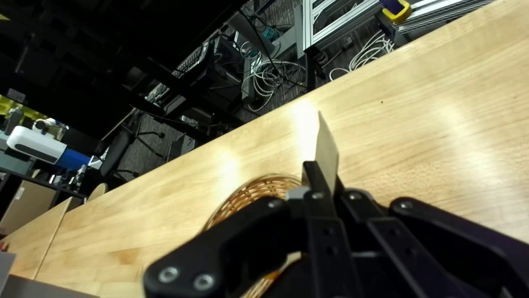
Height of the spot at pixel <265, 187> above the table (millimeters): 48
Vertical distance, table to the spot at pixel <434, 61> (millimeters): 0
